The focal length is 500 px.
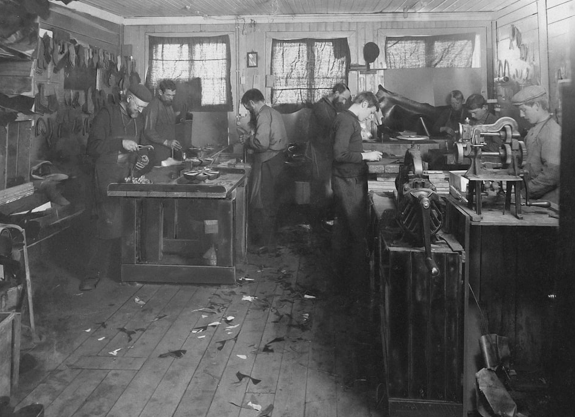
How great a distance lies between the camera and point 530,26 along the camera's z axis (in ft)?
15.6

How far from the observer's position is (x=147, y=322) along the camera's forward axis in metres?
3.14

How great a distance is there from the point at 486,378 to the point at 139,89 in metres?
3.55

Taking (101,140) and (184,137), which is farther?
(184,137)

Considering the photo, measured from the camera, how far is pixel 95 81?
189 inches

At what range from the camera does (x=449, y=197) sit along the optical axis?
9.72 ft

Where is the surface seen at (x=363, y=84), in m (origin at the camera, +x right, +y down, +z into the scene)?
(0.96, -1.57, 6.32)

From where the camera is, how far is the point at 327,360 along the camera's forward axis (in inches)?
103

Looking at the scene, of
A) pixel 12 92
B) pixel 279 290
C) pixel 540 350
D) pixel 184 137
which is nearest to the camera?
pixel 12 92

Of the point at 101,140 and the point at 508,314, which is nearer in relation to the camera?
the point at 508,314

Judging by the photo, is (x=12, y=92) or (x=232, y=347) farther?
(x=232, y=347)

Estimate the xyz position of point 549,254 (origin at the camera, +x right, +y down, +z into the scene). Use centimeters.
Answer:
(128, 22, 245)

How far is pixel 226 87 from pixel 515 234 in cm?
467

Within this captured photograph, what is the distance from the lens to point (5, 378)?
1795mm

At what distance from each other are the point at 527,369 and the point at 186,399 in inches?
65.5

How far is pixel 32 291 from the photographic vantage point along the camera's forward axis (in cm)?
353

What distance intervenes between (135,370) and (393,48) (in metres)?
5.16

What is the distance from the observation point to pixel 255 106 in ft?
16.7

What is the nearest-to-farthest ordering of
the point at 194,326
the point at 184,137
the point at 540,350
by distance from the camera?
the point at 540,350 → the point at 194,326 → the point at 184,137

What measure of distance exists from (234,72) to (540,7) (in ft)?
11.6

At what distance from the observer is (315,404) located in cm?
221

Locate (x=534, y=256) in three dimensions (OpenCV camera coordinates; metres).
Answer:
(1.22, 0.24, 2.48)

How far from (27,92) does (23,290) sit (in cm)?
102
